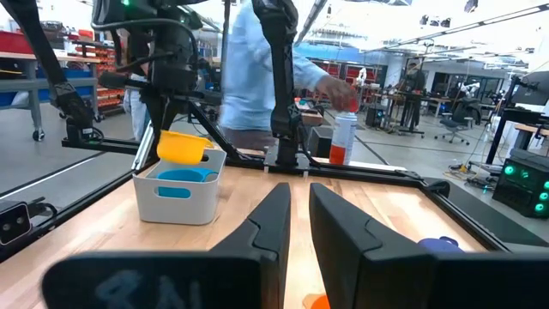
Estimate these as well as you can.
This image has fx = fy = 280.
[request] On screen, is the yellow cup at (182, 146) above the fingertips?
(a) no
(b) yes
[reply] b
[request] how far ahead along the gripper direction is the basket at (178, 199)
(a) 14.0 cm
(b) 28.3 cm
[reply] b
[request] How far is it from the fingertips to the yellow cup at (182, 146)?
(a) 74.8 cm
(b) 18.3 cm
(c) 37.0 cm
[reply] c
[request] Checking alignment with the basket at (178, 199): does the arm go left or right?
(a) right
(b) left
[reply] b
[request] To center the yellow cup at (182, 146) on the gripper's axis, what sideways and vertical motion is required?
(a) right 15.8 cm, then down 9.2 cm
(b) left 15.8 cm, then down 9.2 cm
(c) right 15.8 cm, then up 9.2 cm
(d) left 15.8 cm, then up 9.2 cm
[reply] b
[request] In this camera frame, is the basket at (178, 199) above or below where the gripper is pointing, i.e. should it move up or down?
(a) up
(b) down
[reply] b
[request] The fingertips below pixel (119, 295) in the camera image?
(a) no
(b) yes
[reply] a
